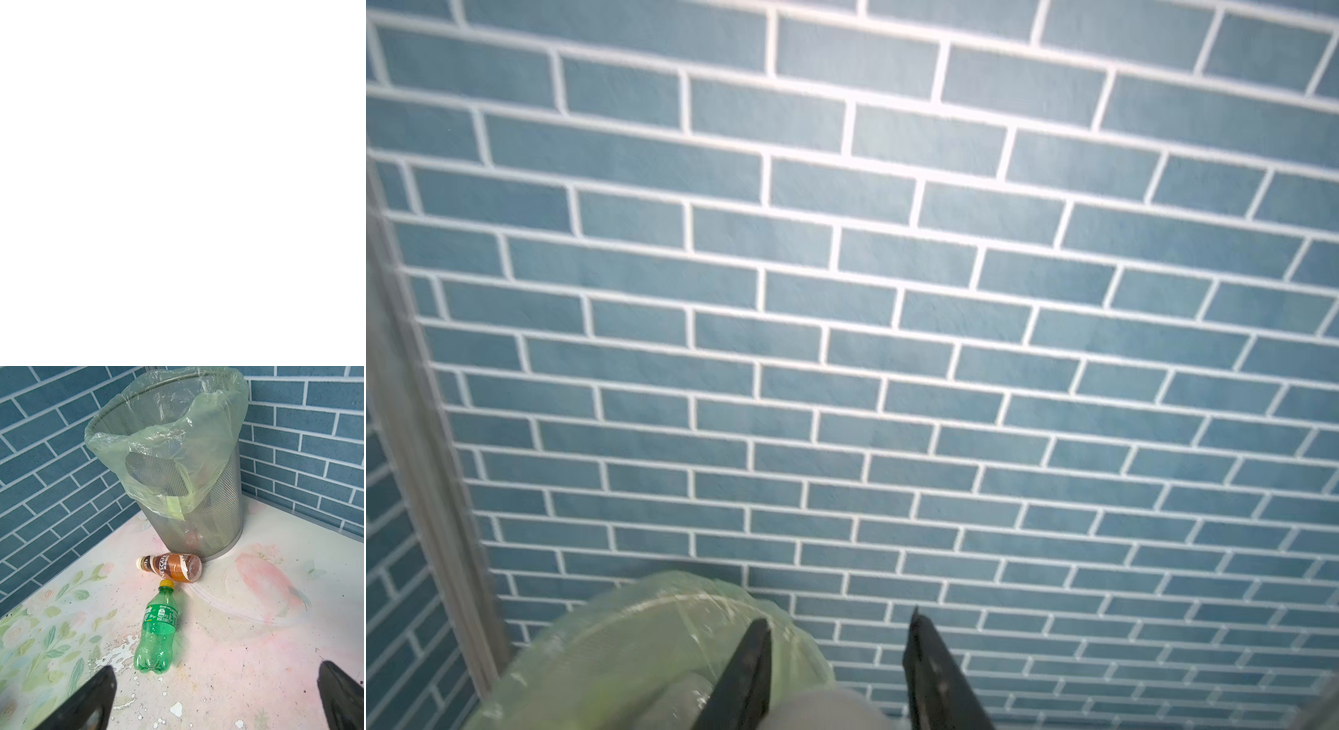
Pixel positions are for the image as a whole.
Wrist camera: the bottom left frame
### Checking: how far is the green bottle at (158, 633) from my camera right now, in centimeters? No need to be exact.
36

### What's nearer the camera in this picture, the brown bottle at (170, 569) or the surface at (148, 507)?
surface at (148, 507)

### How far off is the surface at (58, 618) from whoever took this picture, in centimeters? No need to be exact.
54

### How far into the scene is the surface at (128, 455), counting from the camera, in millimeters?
271

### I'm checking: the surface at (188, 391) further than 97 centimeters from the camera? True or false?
false

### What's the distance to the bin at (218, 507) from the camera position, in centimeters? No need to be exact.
39

